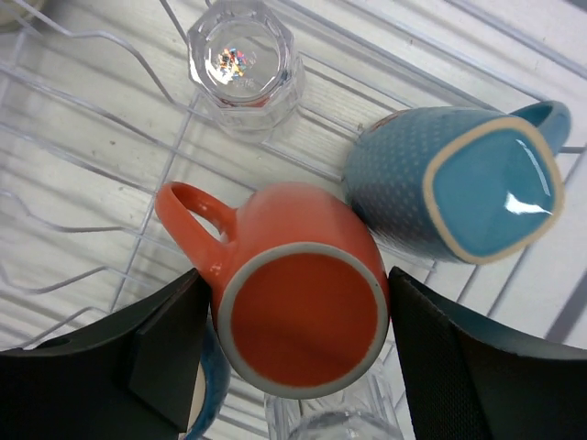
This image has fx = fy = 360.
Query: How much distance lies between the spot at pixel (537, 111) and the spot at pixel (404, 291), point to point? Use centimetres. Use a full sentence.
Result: As the crow flies, the spot at pixel (537, 111) to the spot at pixel (404, 291) is 14.0 cm.
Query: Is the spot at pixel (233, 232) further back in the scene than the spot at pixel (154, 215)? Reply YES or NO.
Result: NO.
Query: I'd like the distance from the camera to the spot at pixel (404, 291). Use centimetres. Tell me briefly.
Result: The depth of the spot at pixel (404, 291) is 12.2 cm.
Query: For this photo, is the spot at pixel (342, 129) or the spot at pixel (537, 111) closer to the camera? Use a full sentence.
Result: In the depth comparison of the spot at pixel (342, 129) and the spot at pixel (537, 111), the closer one is the spot at pixel (537, 111).
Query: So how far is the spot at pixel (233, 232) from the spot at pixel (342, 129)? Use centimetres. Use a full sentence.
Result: As the crow flies, the spot at pixel (233, 232) to the spot at pixel (342, 129) is 13.9 cm.
